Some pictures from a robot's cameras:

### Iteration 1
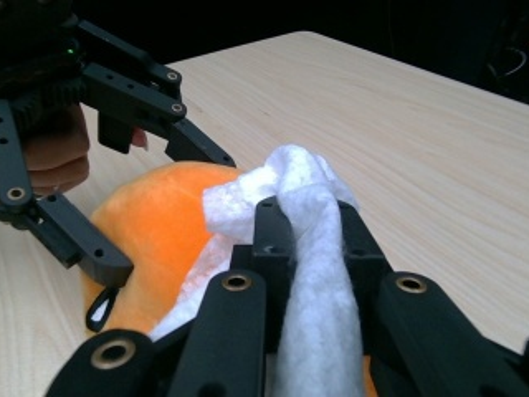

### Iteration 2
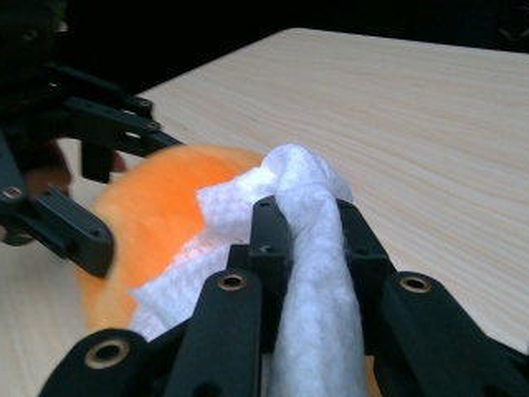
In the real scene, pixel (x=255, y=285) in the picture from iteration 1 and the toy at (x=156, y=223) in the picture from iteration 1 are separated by 0.060 meters, point to point.
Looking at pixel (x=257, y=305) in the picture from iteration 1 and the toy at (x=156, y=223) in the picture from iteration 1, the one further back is the toy at (x=156, y=223) in the picture from iteration 1.
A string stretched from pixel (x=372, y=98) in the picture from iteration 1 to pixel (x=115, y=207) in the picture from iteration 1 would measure 0.389 meters.
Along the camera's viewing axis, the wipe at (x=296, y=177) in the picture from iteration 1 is 0.112 meters out.
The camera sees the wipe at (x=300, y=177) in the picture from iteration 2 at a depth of 0.114 meters.
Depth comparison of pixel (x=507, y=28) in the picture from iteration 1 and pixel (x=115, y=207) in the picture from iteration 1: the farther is pixel (x=507, y=28) in the picture from iteration 1.
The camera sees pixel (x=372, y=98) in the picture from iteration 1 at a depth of 0.449 meters.
